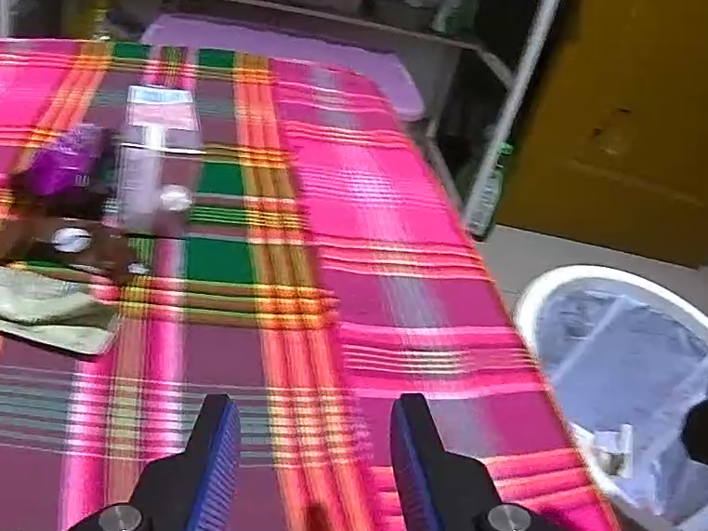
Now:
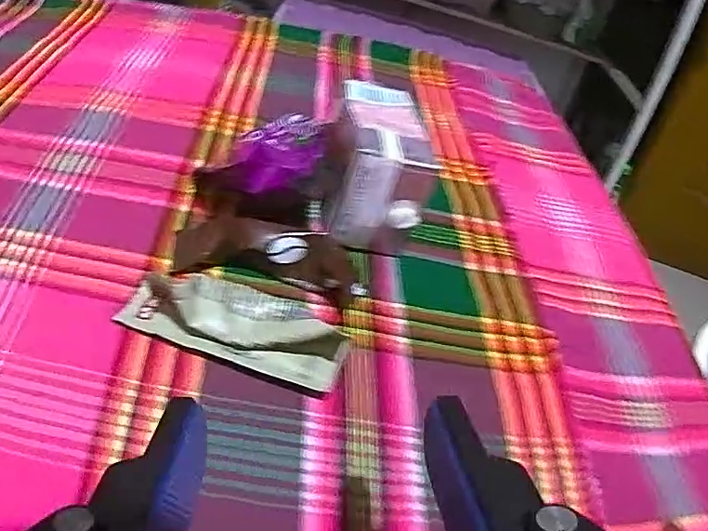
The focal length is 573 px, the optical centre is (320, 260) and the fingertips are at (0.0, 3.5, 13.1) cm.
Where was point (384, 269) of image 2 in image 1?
[168, 250]
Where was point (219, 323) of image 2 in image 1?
[9, 305]
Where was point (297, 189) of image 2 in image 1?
[87, 187]
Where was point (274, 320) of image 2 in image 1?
[53, 298]
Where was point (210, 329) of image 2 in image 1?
[2, 311]
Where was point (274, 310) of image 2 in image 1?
[55, 290]
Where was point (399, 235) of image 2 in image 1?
[179, 219]
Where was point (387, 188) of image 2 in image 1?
[153, 176]
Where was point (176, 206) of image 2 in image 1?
out of view
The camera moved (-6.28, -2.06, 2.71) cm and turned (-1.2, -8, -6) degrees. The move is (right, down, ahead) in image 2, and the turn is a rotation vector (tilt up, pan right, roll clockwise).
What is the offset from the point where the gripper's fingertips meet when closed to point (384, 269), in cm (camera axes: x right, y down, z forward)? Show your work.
In image 1: (168, 250)
Lens distortion: small
With the camera's turn undone = (168, 250) rotated by (1.2, 8, 6) degrees = (253, 227)
Parallax in x = 253 - 384 = -131 px
Pixels from centre = 253 - 320 = -67 px
Depth = (focal length * move right - pixels from centre * move ahead) / parallax = (573 * (-6.28) - (-67) * 2.71) / (-131) = (-3598.44 - (-181.57)) / (-131) = -3416.87 / (-131) = 26.1 cm
Right of the camera = (x - centre x) * depth / focal length = (384 - 320) * 26.1 / 573 = 2.9 cm
Down from the camera = (y - centre y) * depth / focal length = (269 - 260) * 26.1 / 573 = 0.4 cm
From the fingertips = (right, down, depth) - fingertips = (2.9, 0.4, 26.1) - (0.0, 3.5, 13.1) = (2.9, -3.1, 13.0) cm
Between the fingers? no
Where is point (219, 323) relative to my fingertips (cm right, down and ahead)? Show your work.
In image 1: (9, 305)
Lens distortion: too large to triangulate
Estimated depth ≈ 19.8 cm
Right of the camera = (x - centre x) * depth / focal length = (219 - 320) * 19.8 / 573 = -3.5 cm
Down from the camera = (y - centre y) * depth / focal length = (323 - 260) * 19.8 / 573 = 2.2 cm
From the fingertips = (right, down, depth) - fingertips = (-3.5, 2.2, 19.8) - (0.0, 3.5, 13.1) = (-3.5, -1.3, 6.7) cm
Between the fingers? no
